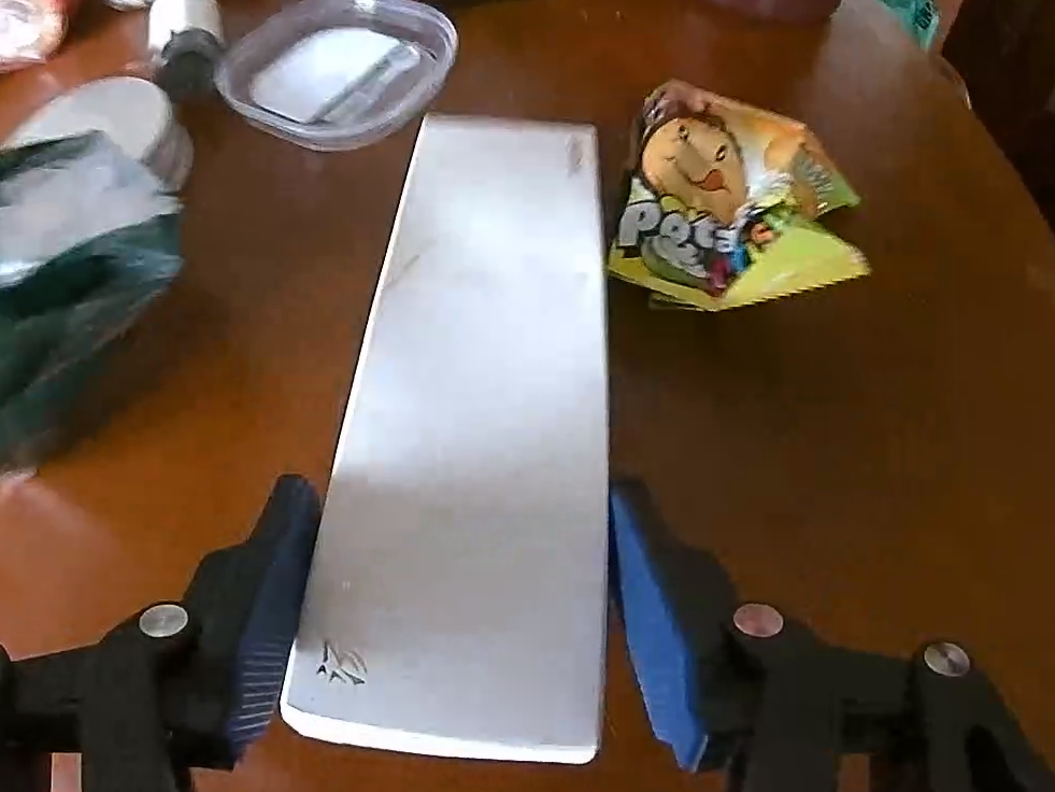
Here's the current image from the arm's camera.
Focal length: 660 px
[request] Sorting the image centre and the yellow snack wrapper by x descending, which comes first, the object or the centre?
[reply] the object
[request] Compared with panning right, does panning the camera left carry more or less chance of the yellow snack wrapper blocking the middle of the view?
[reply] less
